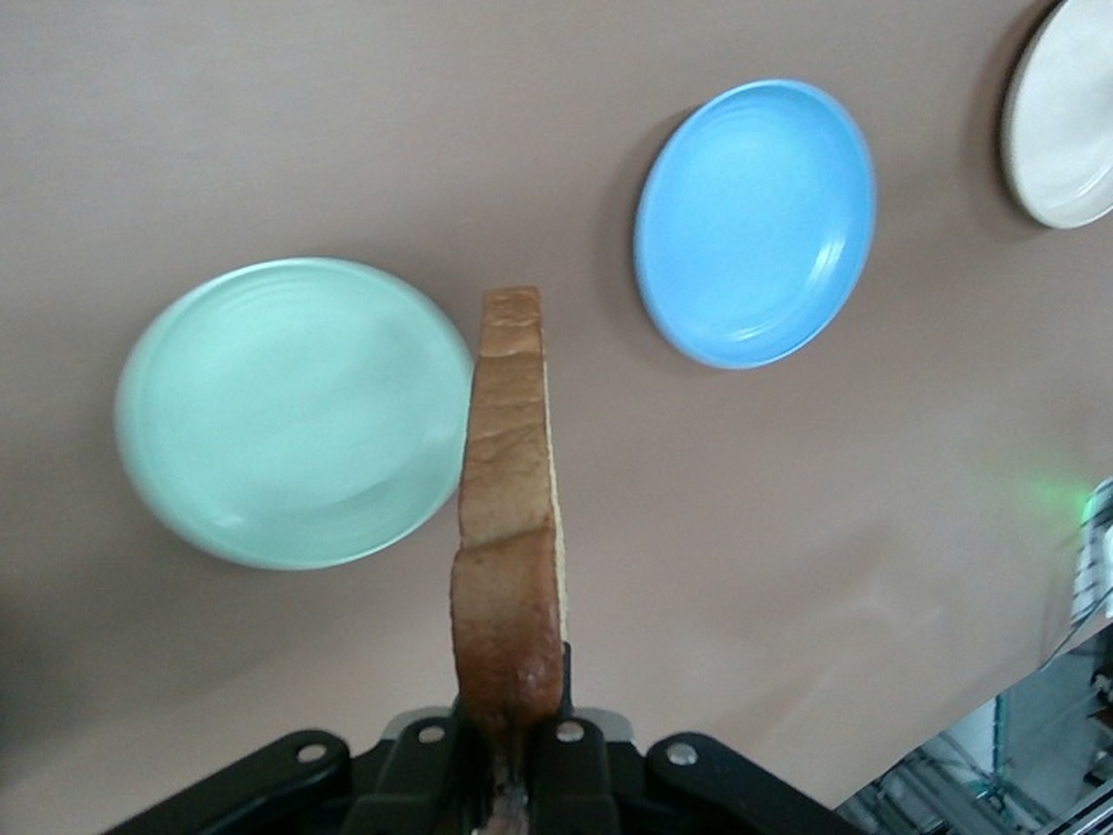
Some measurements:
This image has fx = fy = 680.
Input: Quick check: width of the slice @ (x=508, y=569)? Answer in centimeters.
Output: 1.8 cm
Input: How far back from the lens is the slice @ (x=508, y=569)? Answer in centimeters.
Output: 11.9 cm
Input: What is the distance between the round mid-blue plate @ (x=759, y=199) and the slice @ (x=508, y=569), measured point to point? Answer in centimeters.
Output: 44.7 cm
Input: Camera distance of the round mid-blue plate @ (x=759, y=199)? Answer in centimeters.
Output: 49.3 cm
